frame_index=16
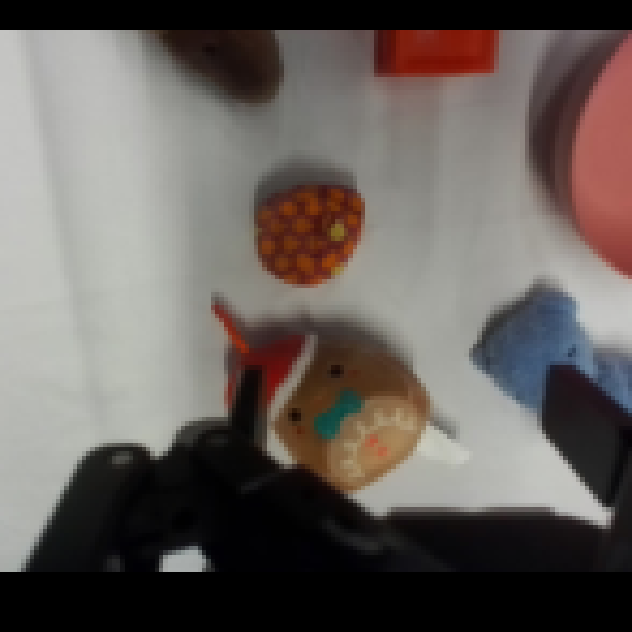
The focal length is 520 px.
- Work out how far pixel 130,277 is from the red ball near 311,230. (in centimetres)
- 13.6 cm.
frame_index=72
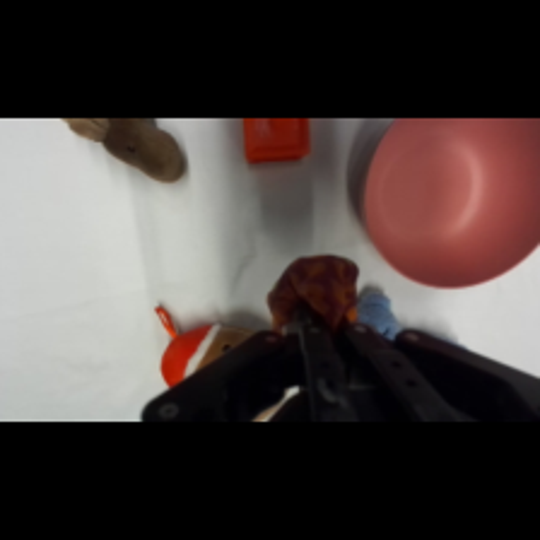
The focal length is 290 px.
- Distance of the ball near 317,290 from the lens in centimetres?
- 13.6 cm.
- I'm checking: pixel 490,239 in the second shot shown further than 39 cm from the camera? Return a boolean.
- False
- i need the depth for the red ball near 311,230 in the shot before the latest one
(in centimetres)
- 31.0 cm.
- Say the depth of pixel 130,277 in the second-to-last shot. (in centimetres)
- 35.9 cm.
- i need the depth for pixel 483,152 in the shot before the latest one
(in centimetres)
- 34.3 cm.
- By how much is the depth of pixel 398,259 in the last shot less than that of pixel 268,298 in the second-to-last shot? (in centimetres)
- 8.8 cm.
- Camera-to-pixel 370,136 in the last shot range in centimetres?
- 29.3 cm.
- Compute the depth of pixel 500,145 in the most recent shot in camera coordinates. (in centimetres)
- 27.2 cm.
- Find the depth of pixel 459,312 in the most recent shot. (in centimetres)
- 34.1 cm.
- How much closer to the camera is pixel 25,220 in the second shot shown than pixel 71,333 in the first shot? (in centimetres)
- 6.5 cm.
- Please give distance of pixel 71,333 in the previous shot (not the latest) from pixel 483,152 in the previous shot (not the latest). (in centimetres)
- 31.1 cm.
